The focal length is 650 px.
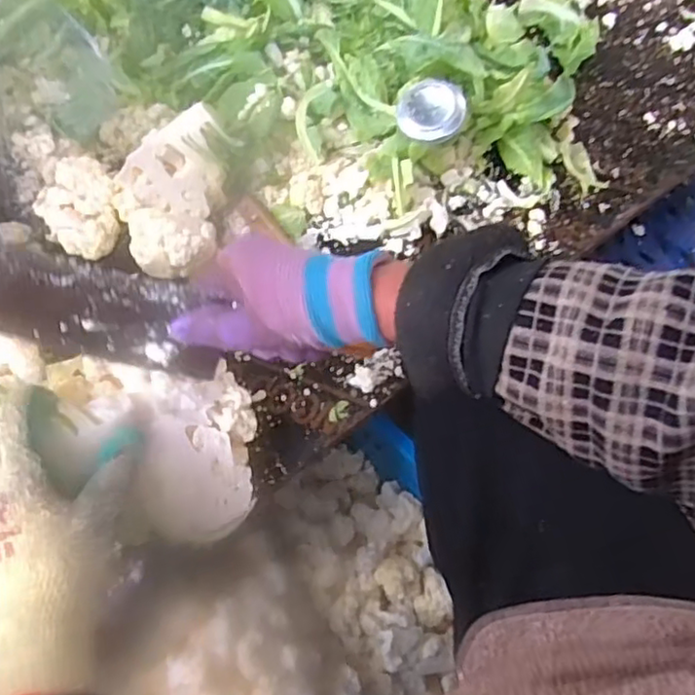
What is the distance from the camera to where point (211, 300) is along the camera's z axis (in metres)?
0.423

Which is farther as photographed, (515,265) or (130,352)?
(130,352)

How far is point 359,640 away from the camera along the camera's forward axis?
0.621 meters

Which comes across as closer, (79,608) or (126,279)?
(79,608)

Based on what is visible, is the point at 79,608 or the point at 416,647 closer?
the point at 79,608

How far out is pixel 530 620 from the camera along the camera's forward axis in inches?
16.70

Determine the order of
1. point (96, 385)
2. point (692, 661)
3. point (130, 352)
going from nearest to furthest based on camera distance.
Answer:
1. point (692, 661)
2. point (130, 352)
3. point (96, 385)

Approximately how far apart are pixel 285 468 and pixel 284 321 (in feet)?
0.612

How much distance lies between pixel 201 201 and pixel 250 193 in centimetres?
5.1

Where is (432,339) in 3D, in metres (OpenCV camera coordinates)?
(0.048, -0.005, 0.364)

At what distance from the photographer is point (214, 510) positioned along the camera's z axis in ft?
1.571

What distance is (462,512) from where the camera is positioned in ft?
1.513

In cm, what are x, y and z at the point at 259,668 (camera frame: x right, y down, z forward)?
(-7.2, 26.4, 53.5)

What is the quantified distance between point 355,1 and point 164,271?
37.9 cm

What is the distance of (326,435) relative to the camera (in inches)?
21.63

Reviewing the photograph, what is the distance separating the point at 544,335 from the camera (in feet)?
1.113

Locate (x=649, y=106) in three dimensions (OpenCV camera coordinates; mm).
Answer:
(345, -275, 744)

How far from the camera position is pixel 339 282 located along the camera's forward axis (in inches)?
15.36

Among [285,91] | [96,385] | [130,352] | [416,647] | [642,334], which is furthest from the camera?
[285,91]

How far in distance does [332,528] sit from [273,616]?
0.123 metres

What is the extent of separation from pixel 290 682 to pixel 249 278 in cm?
35.3

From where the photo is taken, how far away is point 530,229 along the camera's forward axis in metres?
0.651

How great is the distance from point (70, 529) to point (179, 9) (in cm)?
57.3
